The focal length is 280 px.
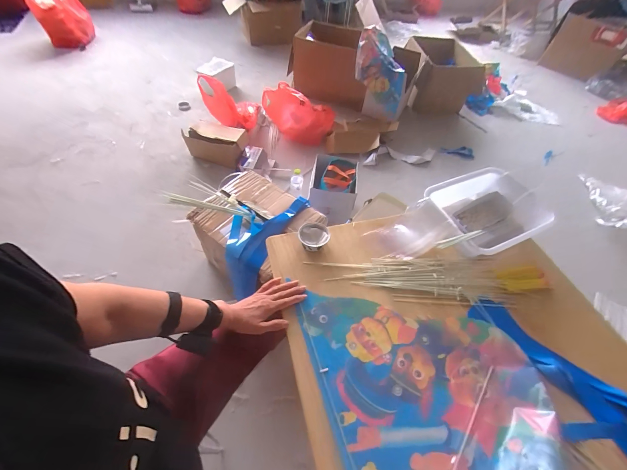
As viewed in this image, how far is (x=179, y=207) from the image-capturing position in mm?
1584

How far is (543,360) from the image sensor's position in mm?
623

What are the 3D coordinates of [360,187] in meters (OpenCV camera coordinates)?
(0.308, -0.305, 1.811)

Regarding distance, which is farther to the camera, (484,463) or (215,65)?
(215,65)

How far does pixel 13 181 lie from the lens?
1.613m

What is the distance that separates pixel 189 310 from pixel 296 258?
0.301m

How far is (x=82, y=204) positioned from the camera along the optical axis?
64.24 inches

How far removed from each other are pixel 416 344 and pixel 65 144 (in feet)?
7.509

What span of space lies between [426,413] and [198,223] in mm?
923

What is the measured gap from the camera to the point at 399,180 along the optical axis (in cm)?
187.0

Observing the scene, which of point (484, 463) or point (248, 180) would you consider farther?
point (248, 180)

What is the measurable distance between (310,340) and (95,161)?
185.0 centimetres

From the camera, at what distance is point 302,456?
929 millimetres

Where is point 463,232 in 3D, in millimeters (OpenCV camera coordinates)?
(406, -6, 757)

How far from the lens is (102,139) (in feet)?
5.940

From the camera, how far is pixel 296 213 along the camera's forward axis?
3.618 feet

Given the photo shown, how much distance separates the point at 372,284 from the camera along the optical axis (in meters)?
0.712

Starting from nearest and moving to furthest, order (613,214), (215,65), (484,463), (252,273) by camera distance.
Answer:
1. (484,463)
2. (252,273)
3. (613,214)
4. (215,65)

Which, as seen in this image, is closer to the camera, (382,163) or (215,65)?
(382,163)

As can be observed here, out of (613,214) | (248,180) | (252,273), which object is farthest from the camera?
(613,214)

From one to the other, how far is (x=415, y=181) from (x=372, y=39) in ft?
3.298

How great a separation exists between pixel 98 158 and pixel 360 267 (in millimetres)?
1830

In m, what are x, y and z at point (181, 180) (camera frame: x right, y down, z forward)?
(-0.800, -0.328, 1.689)
